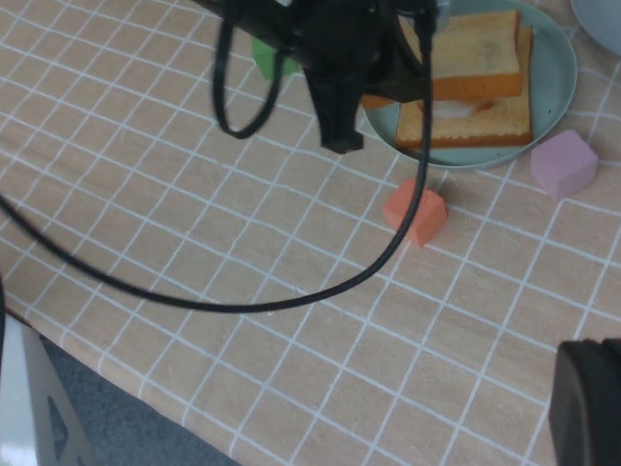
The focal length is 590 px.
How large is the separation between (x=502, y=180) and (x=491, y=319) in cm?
12.1

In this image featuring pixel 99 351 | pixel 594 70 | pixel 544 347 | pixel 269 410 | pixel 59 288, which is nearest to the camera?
pixel 544 347

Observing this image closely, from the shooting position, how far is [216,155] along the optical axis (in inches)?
23.12

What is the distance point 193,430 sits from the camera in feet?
1.551

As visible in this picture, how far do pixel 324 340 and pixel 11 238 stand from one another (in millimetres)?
354

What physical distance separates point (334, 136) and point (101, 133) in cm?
36.9

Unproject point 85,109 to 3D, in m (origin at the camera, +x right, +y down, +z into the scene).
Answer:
(-0.246, -0.136, 0.675)

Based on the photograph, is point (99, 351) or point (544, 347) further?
point (99, 351)

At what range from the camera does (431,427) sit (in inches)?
16.24

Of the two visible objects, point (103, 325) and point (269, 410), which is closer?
point (269, 410)

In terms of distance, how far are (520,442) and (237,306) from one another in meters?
0.247

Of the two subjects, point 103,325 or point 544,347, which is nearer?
point 544,347

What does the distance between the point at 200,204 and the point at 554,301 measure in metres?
0.327

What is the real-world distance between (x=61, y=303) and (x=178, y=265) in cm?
11.8

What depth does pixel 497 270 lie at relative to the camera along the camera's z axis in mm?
448

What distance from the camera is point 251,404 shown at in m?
0.463

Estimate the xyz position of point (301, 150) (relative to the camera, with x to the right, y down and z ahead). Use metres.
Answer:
(-0.008, -0.078, 0.558)

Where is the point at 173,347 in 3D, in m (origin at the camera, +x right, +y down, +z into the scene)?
(-0.115, 0.097, 0.507)

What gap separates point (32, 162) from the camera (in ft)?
2.171

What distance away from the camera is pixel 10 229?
0.626 metres

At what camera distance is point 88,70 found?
0.702 metres

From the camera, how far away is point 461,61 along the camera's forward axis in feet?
1.580

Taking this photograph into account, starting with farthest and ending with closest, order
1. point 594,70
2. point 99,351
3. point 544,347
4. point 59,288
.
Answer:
point 59,288 > point 99,351 > point 594,70 > point 544,347
